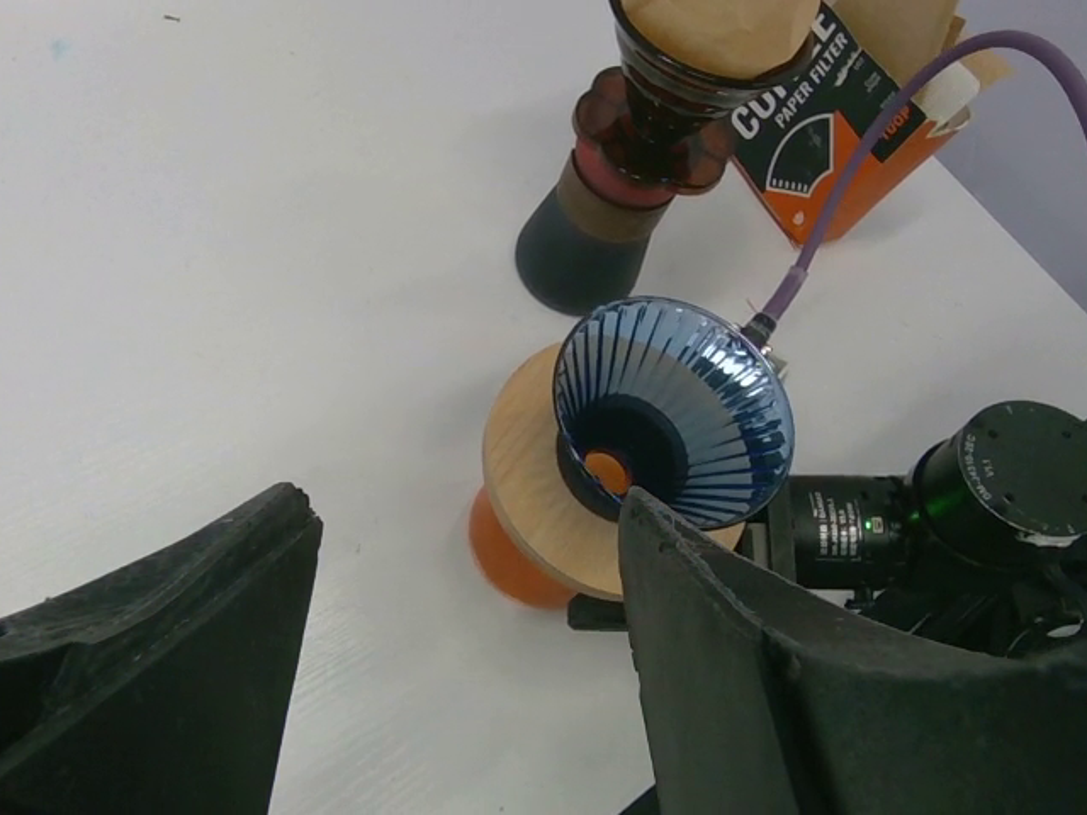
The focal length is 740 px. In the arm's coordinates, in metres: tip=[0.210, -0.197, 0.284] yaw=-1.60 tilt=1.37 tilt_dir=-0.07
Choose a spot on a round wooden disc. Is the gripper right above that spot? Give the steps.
Round wooden disc: at (554, 527)
Where the gripper would land: (371, 681)
Gap right in the image: about 0.060 m
Gap up in the image: about 0.043 m
Image right, in the arm's axes = (cos(yaw), sin(yaw)) = (cos(-1.60), sin(-1.60)) = (-0.029, -1.000)
Image up, in the arm's axes = (-sin(yaw), cos(yaw)) = (1.000, -0.029)
Move = gap right * image right + gap up * image up = 0.060 * (-0.029, -1.000) + 0.043 * (1.000, -0.029) = (0.041, -0.061) m
New position = tip + move = (0.210, -0.197) + (0.041, -0.061) = (0.251, -0.258) m
Length of the move = sqrt(0.041^2 + (-0.061)^2) = 0.073 m
Lined up (within 0.02 m)? 0.073 >= 0.02, so no
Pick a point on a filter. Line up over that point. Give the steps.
Filter: at (670, 398)
Where the gripper would land: (371, 681)
Gap right in the image: about 0.108 m
Gap up in the image: about 0.099 m
Image right, in the arm's axes = (cos(yaw), sin(yaw)) = (cos(-1.60), sin(-1.60)) = (-0.029, -1.000)
Image up, in the arm's axes = (-sin(yaw), cos(yaw)) = (1.000, -0.029)
Move = gap right * image right + gap up * image up = 0.108 * (-0.029, -1.000) + 0.099 * (1.000, -0.029) = (0.096, -0.111) m
New position = tip + move = (0.210, -0.197) + (0.096, -0.111) = (0.306, -0.308) m
Length of the move = sqrt(0.096^2 + (-0.111)^2) = 0.147 m
Already lined up (within 0.02 m)? 0.147 >= 0.02, so no
